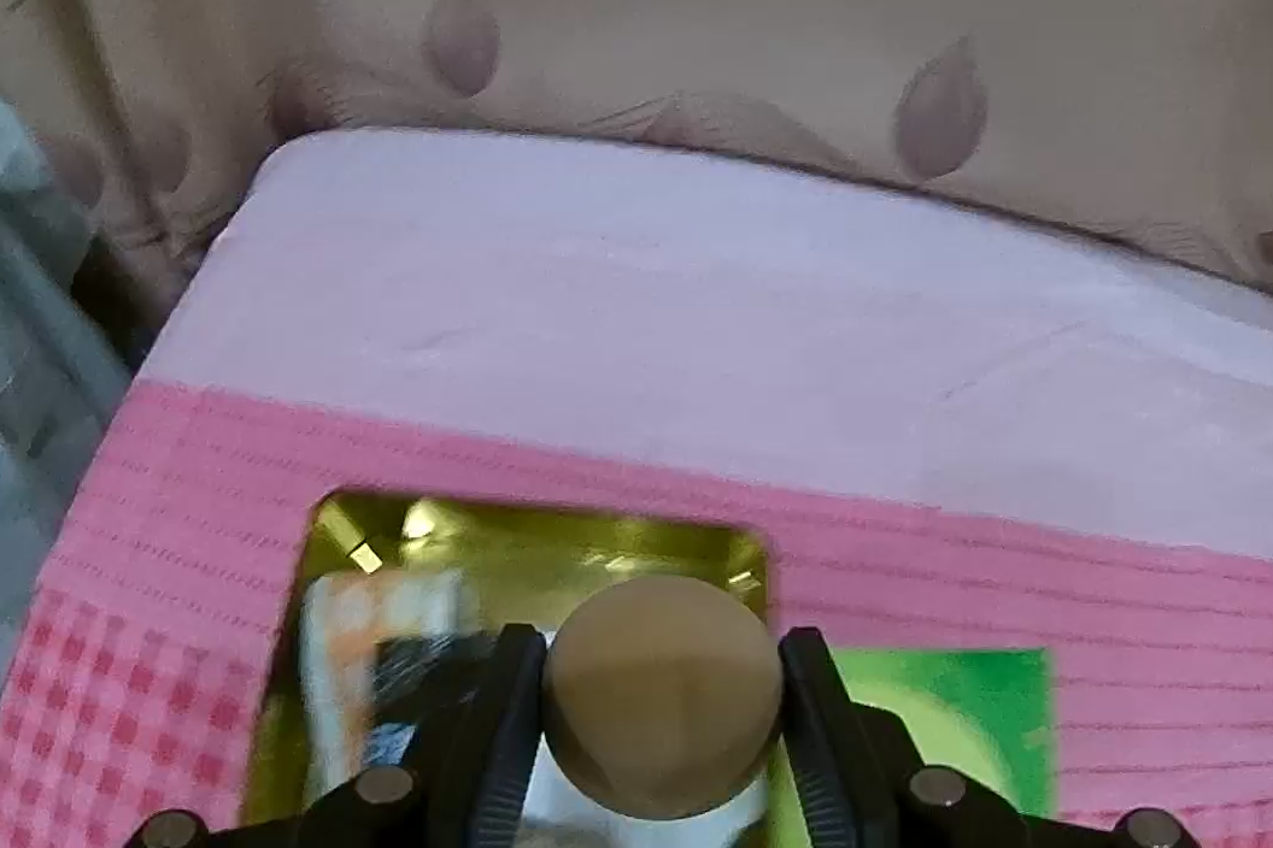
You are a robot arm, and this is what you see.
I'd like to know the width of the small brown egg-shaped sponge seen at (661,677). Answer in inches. The small brown egg-shaped sponge seen at (661,677): about 1.4 inches.
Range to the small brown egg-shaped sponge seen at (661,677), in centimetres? The depth is 10.7 centimetres.
